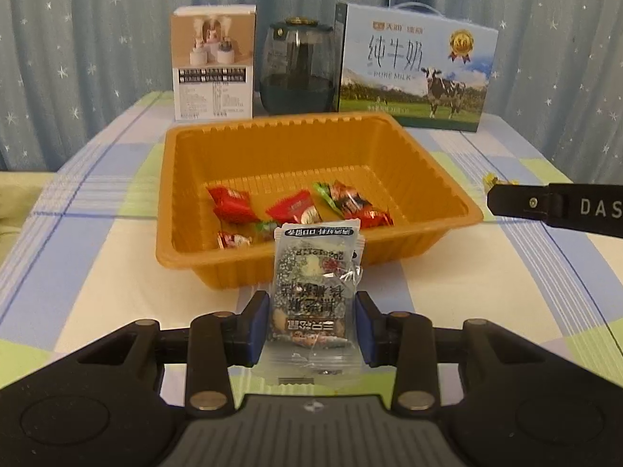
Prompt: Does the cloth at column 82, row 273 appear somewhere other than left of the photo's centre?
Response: no

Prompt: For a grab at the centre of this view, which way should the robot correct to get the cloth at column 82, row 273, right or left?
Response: left

